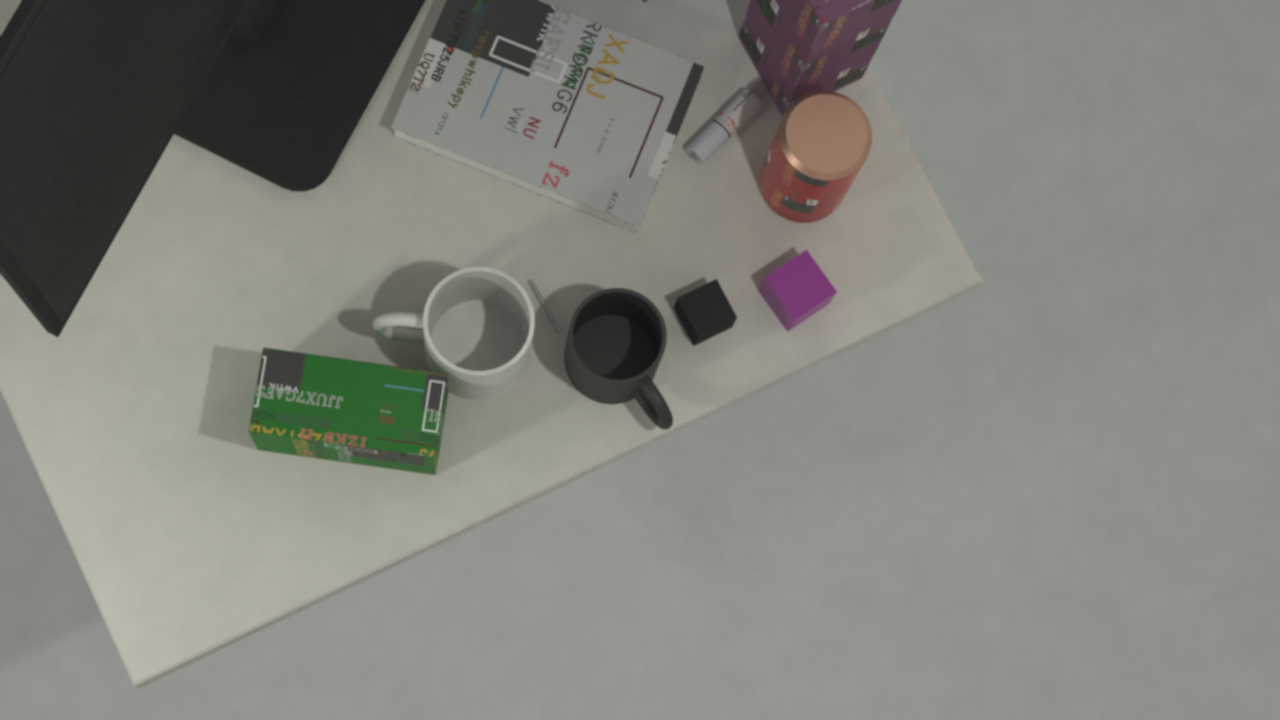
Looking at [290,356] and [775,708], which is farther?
[775,708]

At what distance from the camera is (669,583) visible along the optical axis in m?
2.435

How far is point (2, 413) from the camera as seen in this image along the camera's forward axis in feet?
7.941

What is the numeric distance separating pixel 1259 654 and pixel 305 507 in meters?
1.225

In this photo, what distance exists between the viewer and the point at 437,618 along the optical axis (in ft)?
7.906

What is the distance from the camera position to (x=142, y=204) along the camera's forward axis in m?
1.703

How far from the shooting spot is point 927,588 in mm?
2455

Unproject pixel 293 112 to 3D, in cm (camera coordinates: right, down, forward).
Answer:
(-25.7, -18.4, 171.5)

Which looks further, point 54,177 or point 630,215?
point 630,215

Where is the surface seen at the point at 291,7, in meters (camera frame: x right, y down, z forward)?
(-0.261, -0.264, 1.732)

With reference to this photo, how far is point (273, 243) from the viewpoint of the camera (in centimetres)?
170.4

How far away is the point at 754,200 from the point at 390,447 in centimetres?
34.4

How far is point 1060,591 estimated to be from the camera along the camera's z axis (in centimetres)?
246.5

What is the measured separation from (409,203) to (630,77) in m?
0.190

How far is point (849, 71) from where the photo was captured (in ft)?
5.651

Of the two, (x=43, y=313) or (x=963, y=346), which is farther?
(x=963, y=346)

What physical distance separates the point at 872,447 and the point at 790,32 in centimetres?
92.1

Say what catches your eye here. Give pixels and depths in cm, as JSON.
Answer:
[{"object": "can", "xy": [815, 156], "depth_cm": 162.1}, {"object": "box", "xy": [349, 411], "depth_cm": 160.6}]
